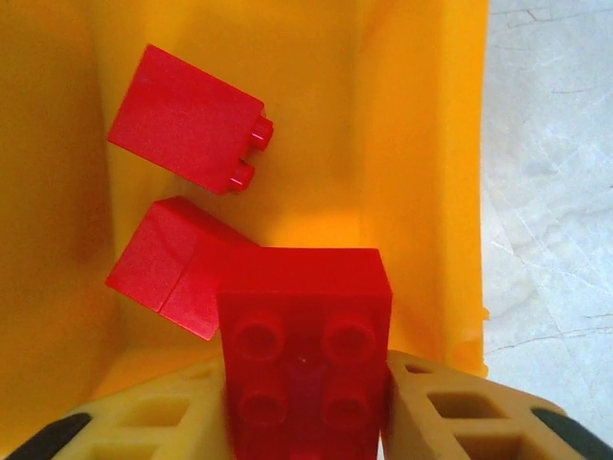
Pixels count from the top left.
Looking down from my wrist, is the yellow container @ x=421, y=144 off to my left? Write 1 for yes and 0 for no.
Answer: 0
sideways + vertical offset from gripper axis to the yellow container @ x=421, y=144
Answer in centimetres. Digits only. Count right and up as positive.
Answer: [2.9, 5.0]
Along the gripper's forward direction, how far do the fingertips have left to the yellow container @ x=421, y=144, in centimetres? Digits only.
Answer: 2.7
